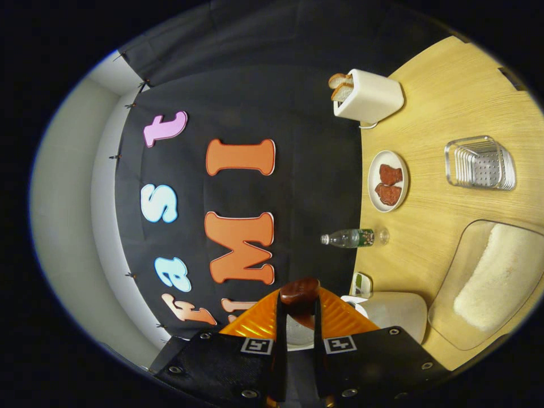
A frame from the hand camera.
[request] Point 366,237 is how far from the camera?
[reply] Approx. 49.7 cm
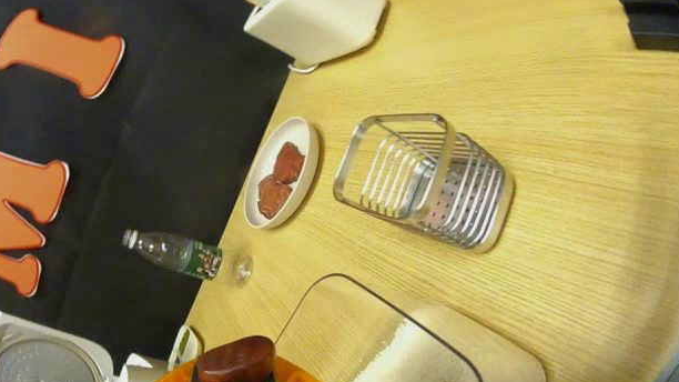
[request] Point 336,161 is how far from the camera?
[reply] Approx. 50.5 cm
